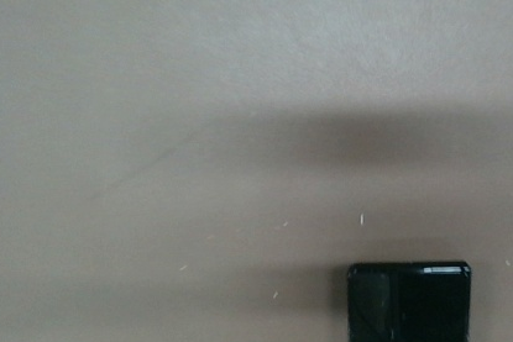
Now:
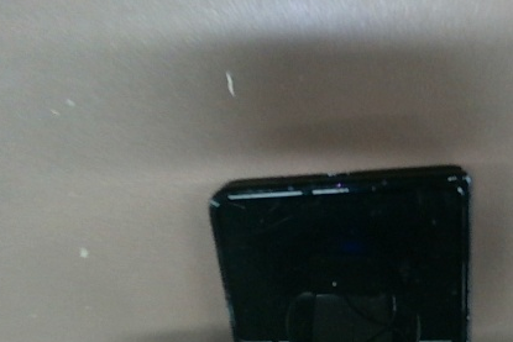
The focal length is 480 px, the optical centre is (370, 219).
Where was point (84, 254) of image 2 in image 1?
[274, 297]
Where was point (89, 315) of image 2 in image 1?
[270, 329]
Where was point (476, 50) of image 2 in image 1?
[477, 211]
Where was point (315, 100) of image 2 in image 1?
[400, 229]
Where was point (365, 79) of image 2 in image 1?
[424, 221]
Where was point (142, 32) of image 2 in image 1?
[324, 196]
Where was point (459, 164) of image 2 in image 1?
[466, 262]
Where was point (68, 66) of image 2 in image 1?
[286, 209]
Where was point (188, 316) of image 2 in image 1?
[322, 332]
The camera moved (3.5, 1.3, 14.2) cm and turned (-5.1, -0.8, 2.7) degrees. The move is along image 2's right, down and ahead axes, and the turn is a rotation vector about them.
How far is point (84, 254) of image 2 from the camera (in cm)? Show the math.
Match in image 1: (274, 297)
Lens distortion: small
Corrected for the turn = (274, 297) rotated by (5.1, 0.8, -2.7) degrees = (285, 258)
Parallax in x = 285 - 84 = 201 px
Pixels from centre = 285 - 370 = -85 px
Depth = (focal length * move right - pixels from centre * move ahead) / parallax = (480 * 3.5 - (-85) * 14.2) / 201 = (1680 - (-1207)) / 201 = 2887 / 201 = 14.4 cm
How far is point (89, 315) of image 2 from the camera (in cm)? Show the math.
Match in image 1: (270, 329)
Lens distortion: small
Corrected for the turn = (270, 329) rotated by (5.1, 0.8, -2.7) degrees = (283, 289)
Parallax in x = 283 - 89 = 194 px
Pixels from centre = 283 - 370 = -87 px
Depth = (focal length * move right - pixels from centre * move ahead) / parallax = (480 * 3.5 - (-87) * 14.2) / 194 = (1680 - (-1235.4)) / 194 = 2915.4 / 194 = 15.0 cm
